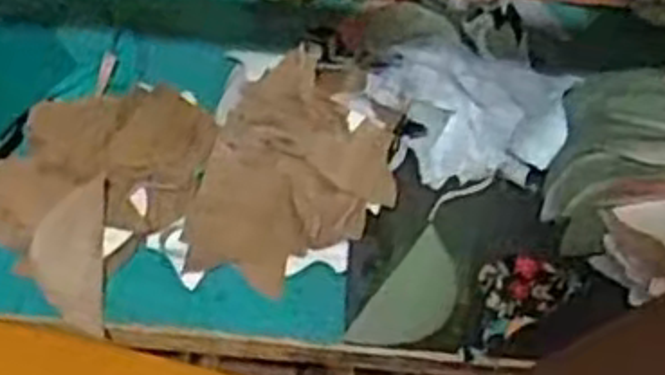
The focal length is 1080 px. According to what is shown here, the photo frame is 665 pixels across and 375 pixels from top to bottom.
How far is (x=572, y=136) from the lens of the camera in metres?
0.82

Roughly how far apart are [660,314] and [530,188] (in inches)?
13.55

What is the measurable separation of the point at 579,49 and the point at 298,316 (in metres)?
0.35

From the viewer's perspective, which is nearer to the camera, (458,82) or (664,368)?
(664,368)

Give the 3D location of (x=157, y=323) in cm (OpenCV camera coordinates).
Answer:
(-12.7, 9.9, 78.5)

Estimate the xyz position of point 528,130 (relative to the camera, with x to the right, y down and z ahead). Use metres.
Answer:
(0.150, -0.043, 0.830)

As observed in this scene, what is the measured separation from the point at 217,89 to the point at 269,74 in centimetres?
6.5

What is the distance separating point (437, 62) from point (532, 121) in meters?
0.10

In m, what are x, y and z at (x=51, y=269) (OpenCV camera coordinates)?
(-0.203, 0.059, 0.774)

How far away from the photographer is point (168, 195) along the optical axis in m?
0.82

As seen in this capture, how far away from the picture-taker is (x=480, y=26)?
90.5cm

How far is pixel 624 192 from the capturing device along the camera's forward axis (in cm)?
80.2

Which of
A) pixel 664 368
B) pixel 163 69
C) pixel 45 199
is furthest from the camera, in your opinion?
pixel 163 69

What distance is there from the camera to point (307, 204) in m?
0.81

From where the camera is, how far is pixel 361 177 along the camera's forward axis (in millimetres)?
824

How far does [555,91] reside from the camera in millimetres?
863

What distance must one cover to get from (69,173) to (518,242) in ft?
1.12

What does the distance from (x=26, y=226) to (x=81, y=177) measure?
55 mm

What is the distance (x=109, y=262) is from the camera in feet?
2.58

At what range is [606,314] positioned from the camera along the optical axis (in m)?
0.78

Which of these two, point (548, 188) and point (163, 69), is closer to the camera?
point (548, 188)

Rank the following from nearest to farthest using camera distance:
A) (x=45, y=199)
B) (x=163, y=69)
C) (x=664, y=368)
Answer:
(x=664, y=368) → (x=45, y=199) → (x=163, y=69)
